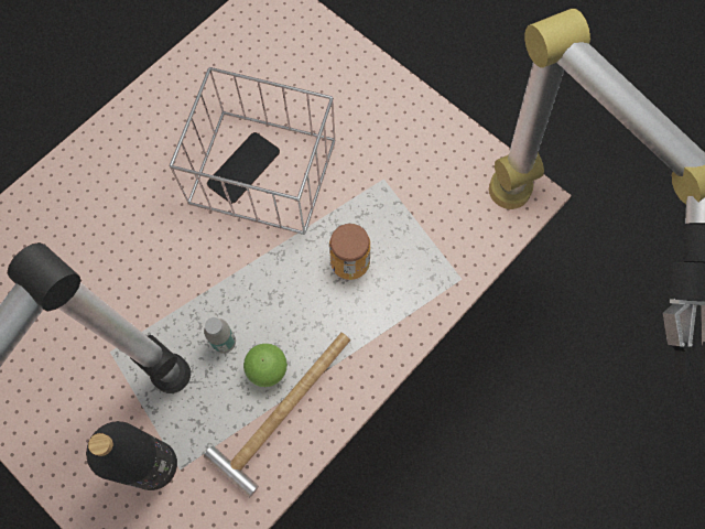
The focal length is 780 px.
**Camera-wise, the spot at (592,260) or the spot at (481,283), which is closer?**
the spot at (481,283)

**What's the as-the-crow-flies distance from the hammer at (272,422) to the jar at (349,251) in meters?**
0.34 meters or so.

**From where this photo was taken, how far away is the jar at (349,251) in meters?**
Maybe 1.41 meters.

